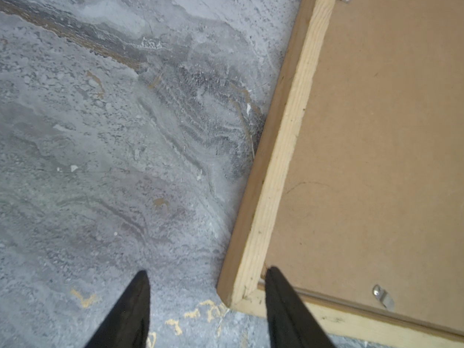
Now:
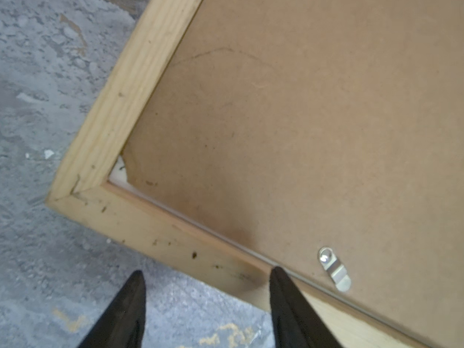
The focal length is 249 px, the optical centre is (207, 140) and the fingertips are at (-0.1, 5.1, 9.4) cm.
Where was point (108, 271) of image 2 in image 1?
[115, 257]
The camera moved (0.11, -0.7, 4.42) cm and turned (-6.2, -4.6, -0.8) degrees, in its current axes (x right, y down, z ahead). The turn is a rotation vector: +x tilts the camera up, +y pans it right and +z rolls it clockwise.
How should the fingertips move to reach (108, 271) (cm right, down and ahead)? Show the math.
Match in image 1: (115, 257)
Lens distortion: small
Corrected for the turn = (115, 257) rotated by (6.2, 4.6, 0.8) degrees = (139, 222)
Shift in y = 222 - 271 = -49 px
Pixels from centre = 222 - 140 = 82 px
Depth = (focal length · move down - pixels from centre · move ahead) / shift = (249 · (-0.7) - 82 · 4.42) / (-49) = (-174.3 - 362.44) / (-49) = -536.74 / (-49) = 11.0 cm
Right of the camera ≈ -4.3 cm
Down from the camera ≈ 5.3 cm
Offset = (right, down, depth) - fingertips = (-4.3, 5.3, 11.0) - (-0.1, 5.1, 9.4) = (-4.2, 0.2, 1.6) cm
If I closed now, would that point be between the fingertips? maybe
